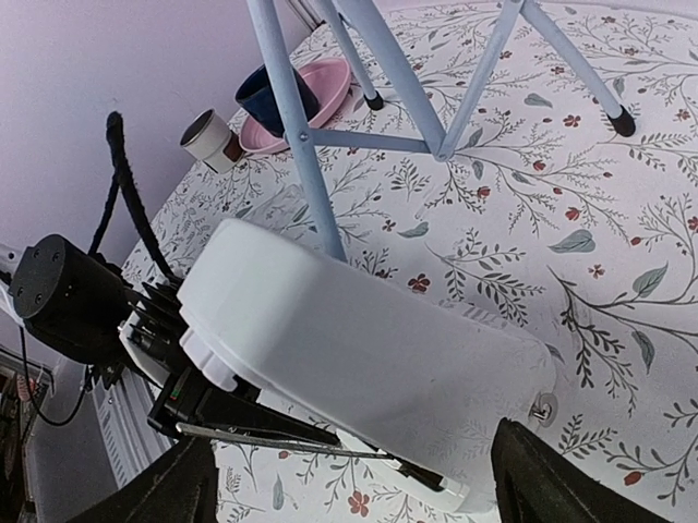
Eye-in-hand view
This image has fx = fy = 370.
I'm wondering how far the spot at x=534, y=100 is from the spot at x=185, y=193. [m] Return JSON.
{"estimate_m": 0.565}

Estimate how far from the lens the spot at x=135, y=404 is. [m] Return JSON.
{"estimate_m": 0.402}

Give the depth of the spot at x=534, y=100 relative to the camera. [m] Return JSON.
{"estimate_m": 0.305}

